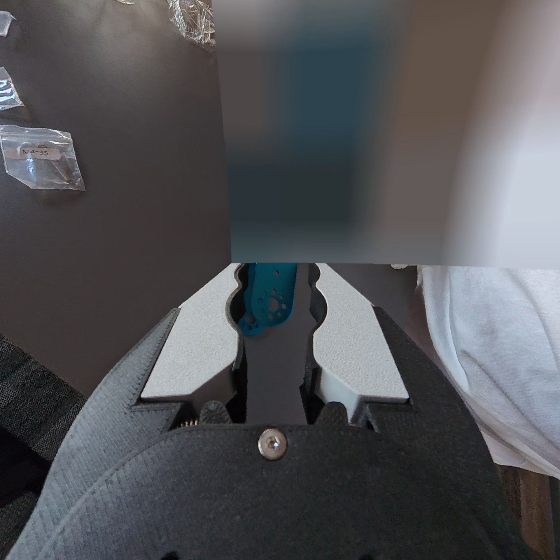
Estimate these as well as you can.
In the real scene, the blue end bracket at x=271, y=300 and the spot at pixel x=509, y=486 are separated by 209 cm, point to point.
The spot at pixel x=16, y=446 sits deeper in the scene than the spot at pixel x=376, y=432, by 75 cm.
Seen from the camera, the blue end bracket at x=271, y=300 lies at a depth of 13 cm.
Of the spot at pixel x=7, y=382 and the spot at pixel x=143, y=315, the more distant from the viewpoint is the spot at pixel x=7, y=382.
